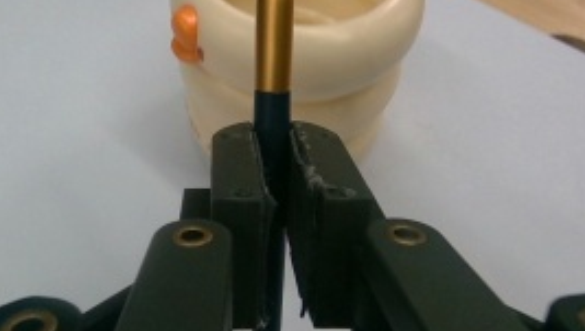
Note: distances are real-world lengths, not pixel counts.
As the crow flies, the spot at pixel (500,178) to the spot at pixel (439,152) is 33 millimetres.
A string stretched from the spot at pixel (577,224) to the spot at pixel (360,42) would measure 155 millimetres.
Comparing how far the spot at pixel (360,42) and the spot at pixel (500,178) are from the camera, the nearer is the spot at pixel (360,42).
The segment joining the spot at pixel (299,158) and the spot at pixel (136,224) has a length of 152 millimetres.
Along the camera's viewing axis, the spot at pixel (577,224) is 247 millimetres out.
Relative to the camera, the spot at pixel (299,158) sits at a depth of 97 millimetres.
